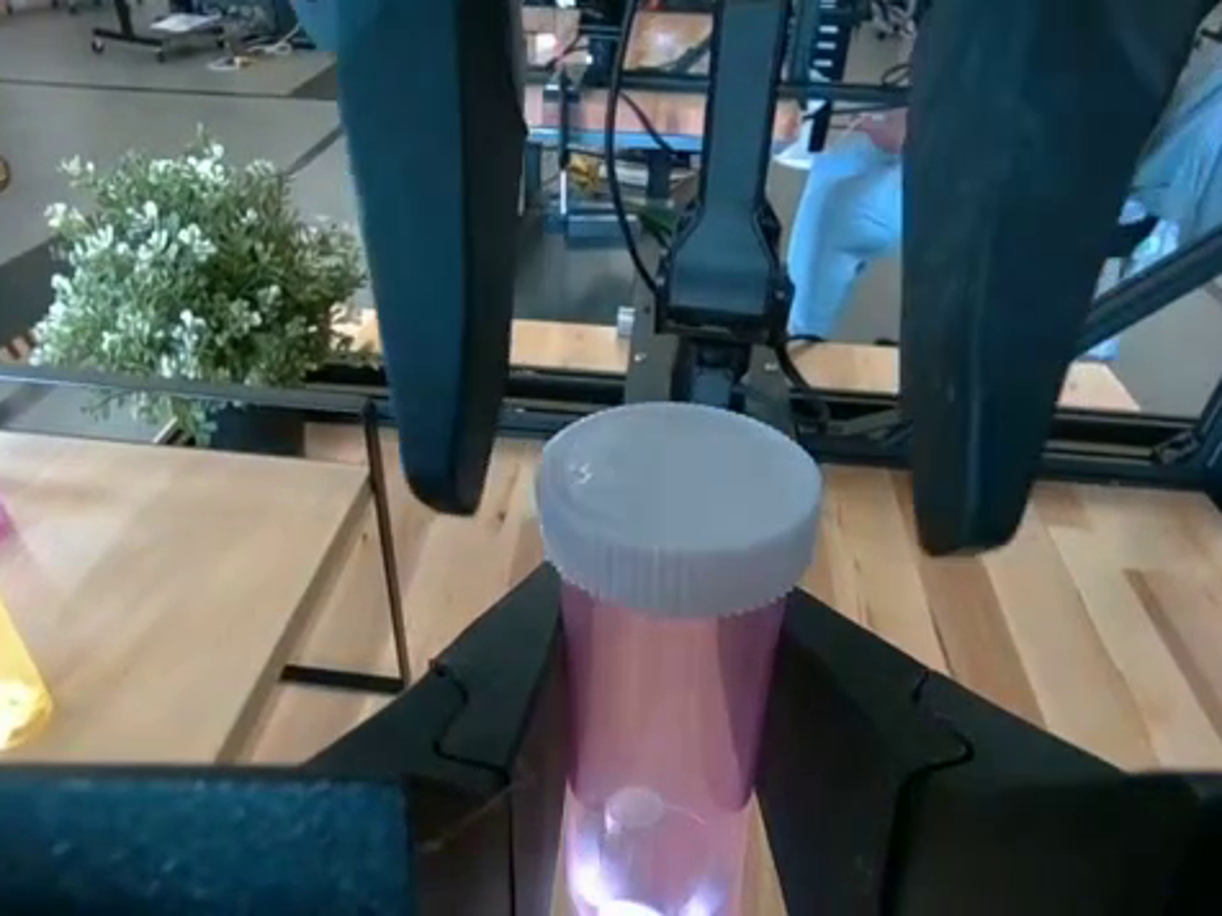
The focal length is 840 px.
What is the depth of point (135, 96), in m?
4.14
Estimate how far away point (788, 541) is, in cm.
7.7
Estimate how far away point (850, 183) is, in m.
1.67
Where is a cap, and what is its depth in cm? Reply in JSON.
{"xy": [677, 487], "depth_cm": 8.1}
